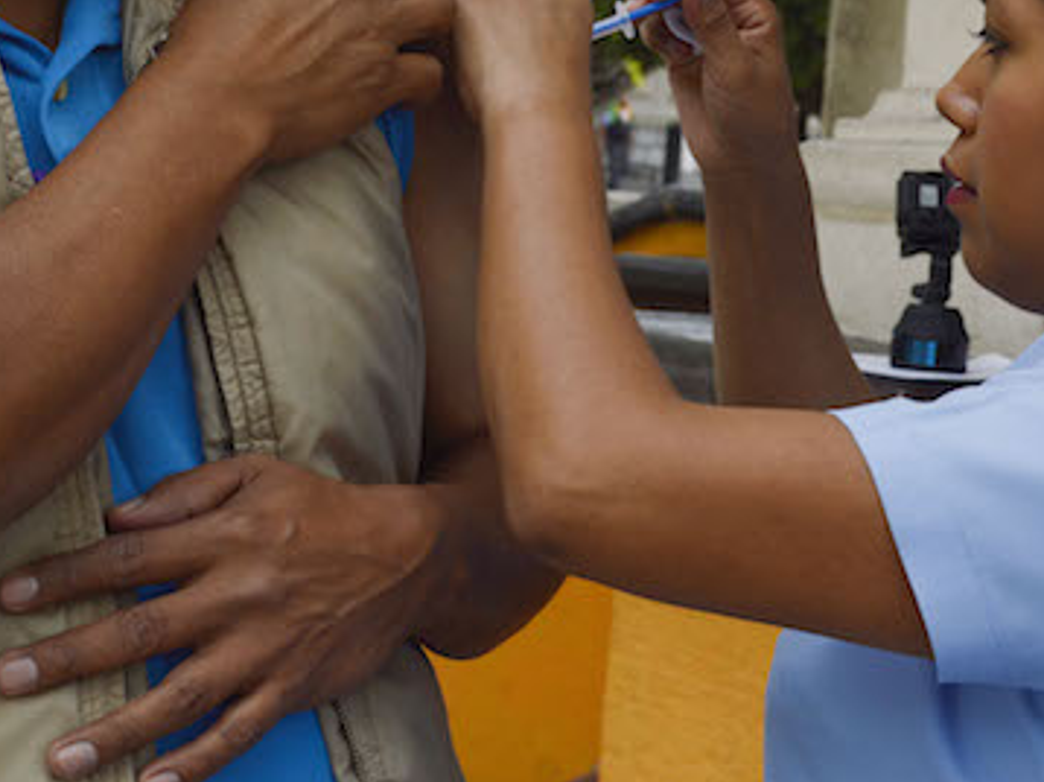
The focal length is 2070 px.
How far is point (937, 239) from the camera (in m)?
2.709
